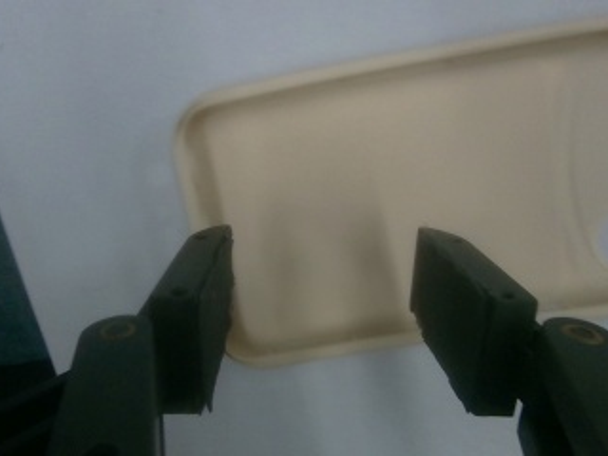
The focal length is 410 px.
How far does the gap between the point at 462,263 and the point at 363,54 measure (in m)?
0.074

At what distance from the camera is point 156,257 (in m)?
0.130

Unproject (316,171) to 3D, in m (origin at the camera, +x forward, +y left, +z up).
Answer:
(0.126, -0.004, 0.017)

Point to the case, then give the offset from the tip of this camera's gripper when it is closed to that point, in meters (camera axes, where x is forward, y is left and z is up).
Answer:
(472, 179), offset (0.015, -0.047, 0.021)

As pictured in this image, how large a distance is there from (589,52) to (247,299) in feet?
0.416

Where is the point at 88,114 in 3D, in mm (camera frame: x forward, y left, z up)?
(123, 66, 35)

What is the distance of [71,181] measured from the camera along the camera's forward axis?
0.413 feet

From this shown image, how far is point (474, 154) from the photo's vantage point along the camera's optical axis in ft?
0.417

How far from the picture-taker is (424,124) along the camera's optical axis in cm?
12.6

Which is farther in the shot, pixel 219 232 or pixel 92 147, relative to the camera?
pixel 92 147

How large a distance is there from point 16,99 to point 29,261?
1.99 inches

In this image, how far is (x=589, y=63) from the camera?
0.410 feet

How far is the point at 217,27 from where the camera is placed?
12.0 cm

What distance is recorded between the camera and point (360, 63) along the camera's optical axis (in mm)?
123

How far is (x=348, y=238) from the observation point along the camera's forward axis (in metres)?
0.129

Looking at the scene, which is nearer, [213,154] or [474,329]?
[474,329]
